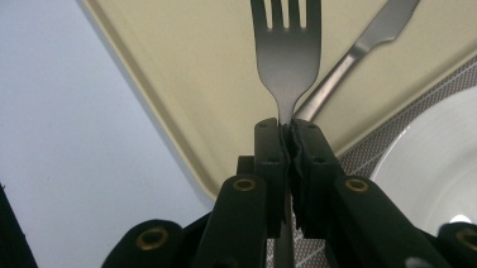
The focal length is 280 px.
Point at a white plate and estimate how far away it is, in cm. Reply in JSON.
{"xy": [452, 173], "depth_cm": 15.3}
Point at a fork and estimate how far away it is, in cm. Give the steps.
Location: (287, 44)
Opposite edges: (257, 54), (319, 54)
Apparent size = 319 - 257 = 62 px
Physical size ≈ 2.3 cm
Distance from the camera = focal length * physical size / apparent size = 280 * 2.3 / 62 = 10.4 cm
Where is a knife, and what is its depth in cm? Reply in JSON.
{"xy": [385, 28], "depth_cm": 19.2}
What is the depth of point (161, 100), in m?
0.189
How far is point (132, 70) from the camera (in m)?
0.185
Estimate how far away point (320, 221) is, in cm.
7.9
